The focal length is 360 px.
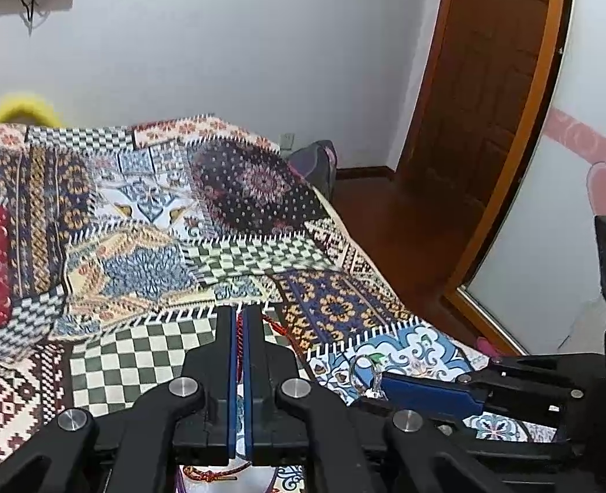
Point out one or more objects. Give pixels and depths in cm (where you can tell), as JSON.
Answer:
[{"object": "ring", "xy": [366, 373]}, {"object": "red cord necklace", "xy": [274, 324]}, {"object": "wooden door", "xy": [491, 55], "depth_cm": 147.6}]

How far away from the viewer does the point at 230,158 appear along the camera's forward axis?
2.308ft

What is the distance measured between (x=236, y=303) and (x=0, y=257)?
361mm

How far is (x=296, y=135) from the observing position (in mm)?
1750

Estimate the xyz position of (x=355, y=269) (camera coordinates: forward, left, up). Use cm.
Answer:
(61.9, -9.2, -4.0)

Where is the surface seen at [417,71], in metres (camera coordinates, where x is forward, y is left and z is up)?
(1.899, -0.725, 1.024)

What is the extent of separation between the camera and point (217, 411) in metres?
0.074

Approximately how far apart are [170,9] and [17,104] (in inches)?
26.57

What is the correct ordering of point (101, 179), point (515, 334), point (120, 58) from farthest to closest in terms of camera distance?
1. point (515, 334)
2. point (120, 58)
3. point (101, 179)

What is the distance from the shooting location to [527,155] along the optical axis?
0.992 meters

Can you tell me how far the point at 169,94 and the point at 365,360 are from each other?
1298 mm

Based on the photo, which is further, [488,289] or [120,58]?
[488,289]

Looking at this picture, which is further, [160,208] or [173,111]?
[173,111]

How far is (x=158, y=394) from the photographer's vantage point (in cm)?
7.4

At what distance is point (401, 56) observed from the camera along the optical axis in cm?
180.4

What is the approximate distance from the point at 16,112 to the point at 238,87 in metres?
0.926

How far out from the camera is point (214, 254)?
0.471m

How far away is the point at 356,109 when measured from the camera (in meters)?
1.866
